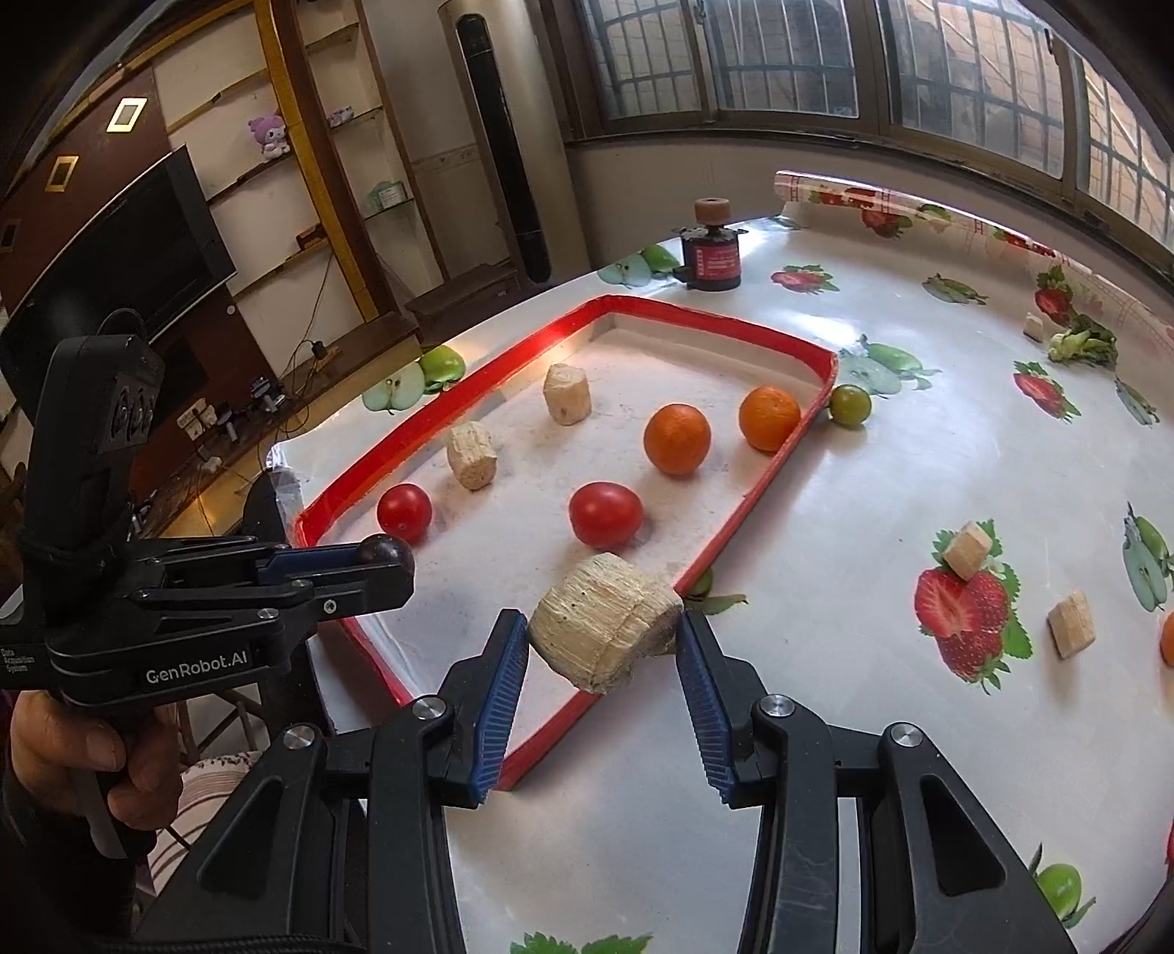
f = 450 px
Pretend the robot grabs the small green fruit seen at (x=850, y=402) and brings it to the large beige chunk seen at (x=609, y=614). Does the gripper carry it left or right in the frame?
(A) right
(B) left
B
In this gripper camera view, is the orange seen at (x=679, y=435) narrow enough to fit between fingers that open to 8 centimetres?
(A) No
(B) Yes
B
Is the large beige chunk wider than 8 centimetres across?
(A) No
(B) Yes
A
